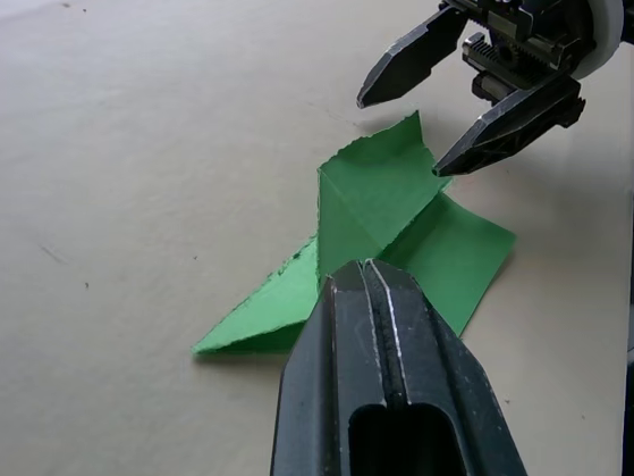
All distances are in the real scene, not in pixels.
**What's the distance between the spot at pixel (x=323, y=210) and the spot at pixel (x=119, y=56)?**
0.121 m

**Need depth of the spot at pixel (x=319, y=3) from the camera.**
0.291 m

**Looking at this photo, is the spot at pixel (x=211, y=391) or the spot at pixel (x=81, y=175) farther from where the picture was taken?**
the spot at pixel (x=81, y=175)

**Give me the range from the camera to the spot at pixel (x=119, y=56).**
0.208 m

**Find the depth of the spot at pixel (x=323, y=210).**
0.187 m

